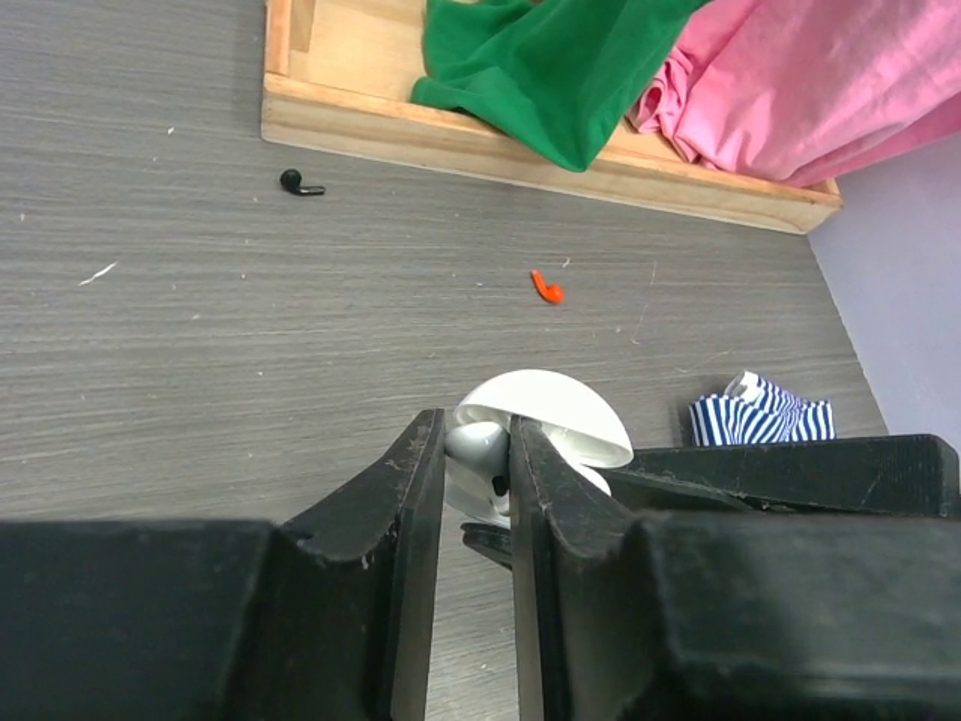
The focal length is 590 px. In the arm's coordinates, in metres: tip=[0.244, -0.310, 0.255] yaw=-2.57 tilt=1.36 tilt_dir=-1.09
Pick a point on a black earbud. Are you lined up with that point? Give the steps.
Black earbud: pixel (292, 176)
Spot straight below the gripper: (471, 429)
Error right in the image ≈ -0.055 m
Error up in the image ≈ 0.253 m
Image right, in the arm's axes = (cos(yaw), sin(yaw)) = (cos(-2.57), sin(-2.57)) = (-0.841, -0.541)
Image up, in the arm's axes = (-sin(yaw), cos(yaw)) = (0.541, -0.841)
Move = error right · image right + error up · image up = -0.055 · (-0.841, -0.541) + 0.253 · (0.541, -0.841) = (0.183, -0.183) m
Target = tip + move = (0.244, -0.310) + (0.183, -0.183) = (0.427, -0.493) m
Length of the move = √(0.183² + (-0.183)²) = 0.259 m
Lined up (within 0.02 m)? 0.259 ≥ 0.02, so no
